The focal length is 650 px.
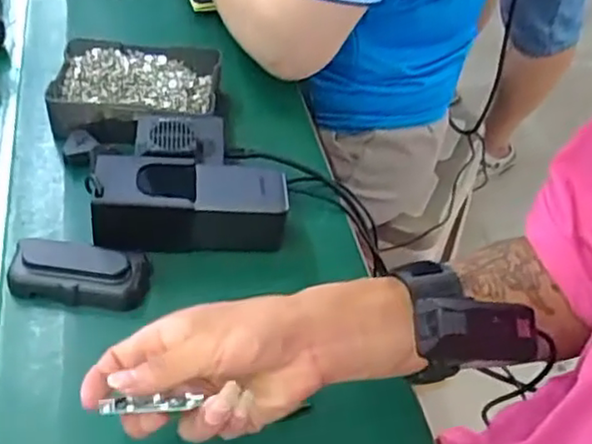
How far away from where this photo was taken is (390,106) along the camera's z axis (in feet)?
2.619

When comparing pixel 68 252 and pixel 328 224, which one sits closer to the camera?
pixel 68 252

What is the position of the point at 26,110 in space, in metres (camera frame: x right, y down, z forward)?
(-0.276, -0.115, 0.634)

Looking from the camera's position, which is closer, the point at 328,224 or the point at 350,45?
the point at 328,224

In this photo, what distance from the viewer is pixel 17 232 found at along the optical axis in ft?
1.696

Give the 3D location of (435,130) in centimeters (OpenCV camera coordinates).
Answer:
(16.4, -10.9, 84.1)

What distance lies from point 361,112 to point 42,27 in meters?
0.390

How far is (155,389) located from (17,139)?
1.166 feet

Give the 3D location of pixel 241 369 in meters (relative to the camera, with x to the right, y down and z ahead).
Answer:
(-0.031, 0.082, 0.353)

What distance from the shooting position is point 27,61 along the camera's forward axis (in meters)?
0.689

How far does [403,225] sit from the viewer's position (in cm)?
94.5

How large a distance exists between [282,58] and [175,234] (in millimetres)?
238

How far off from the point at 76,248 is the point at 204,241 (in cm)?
10.5

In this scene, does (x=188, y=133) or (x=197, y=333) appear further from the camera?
(x=188, y=133)

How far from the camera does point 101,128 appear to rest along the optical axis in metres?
0.600

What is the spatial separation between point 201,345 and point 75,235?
0.728 ft

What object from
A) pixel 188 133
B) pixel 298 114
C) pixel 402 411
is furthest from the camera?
pixel 298 114

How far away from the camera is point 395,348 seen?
0.397 meters

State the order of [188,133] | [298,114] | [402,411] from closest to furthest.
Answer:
[402,411] < [188,133] < [298,114]

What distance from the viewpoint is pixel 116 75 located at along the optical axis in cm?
64.5

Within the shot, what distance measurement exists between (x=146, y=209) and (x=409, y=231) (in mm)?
537

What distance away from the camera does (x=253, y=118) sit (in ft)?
2.156

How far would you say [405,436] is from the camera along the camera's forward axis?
1.396ft
